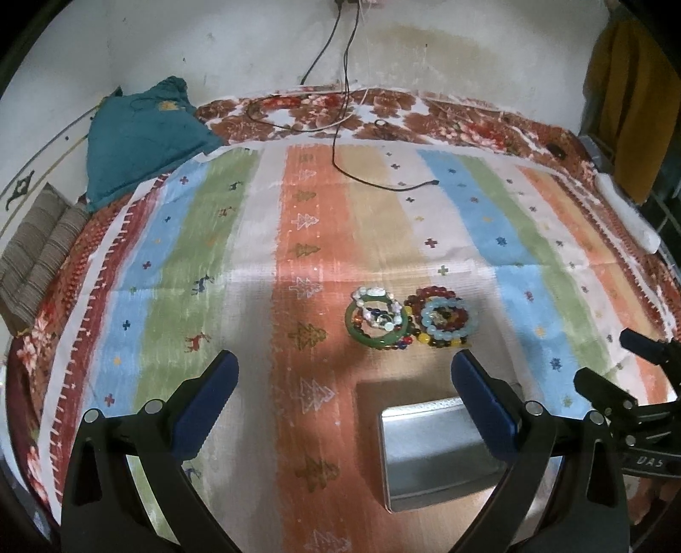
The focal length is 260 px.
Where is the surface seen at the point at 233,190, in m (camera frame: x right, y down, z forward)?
(-0.218, -0.175, 0.455)

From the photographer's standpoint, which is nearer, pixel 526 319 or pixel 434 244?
pixel 526 319

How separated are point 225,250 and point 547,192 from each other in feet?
2.672

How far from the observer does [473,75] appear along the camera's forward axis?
2.243 ft

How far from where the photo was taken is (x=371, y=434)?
8.97 inches

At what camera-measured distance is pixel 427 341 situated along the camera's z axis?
29.7cm

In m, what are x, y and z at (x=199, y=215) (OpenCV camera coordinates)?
(-0.263, -0.119, 0.412)

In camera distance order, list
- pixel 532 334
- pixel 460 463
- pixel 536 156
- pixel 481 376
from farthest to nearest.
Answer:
1. pixel 536 156
2. pixel 532 334
3. pixel 460 463
4. pixel 481 376

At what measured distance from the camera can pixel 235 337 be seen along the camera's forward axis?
28.3cm

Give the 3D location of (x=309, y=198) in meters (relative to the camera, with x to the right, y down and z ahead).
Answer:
(-0.063, -0.145, 0.443)

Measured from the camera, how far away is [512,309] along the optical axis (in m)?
0.322

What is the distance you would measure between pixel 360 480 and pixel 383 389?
10.3 centimetres

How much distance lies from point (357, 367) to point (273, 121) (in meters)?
0.717

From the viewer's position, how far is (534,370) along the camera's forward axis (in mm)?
265

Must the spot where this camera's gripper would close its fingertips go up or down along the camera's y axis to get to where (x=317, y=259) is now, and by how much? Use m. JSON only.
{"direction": "up", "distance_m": 0.065}

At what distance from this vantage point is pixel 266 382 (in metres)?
0.252

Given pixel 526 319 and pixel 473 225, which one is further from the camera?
pixel 473 225

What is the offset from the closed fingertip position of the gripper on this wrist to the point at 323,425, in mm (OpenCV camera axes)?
(-21, 107, 99)

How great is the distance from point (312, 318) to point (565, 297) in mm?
432

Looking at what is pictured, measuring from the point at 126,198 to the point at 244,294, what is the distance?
0.463 metres

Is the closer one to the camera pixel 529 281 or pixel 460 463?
pixel 460 463

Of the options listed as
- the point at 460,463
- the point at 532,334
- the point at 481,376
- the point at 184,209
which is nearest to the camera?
the point at 481,376

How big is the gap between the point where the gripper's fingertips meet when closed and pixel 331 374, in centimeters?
15.0

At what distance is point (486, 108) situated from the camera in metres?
0.769

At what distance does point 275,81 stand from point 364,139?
46.8 centimetres

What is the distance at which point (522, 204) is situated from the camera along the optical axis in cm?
49.8

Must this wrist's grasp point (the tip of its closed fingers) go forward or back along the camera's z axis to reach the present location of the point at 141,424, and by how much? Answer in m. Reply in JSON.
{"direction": "back", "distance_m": 0.077}
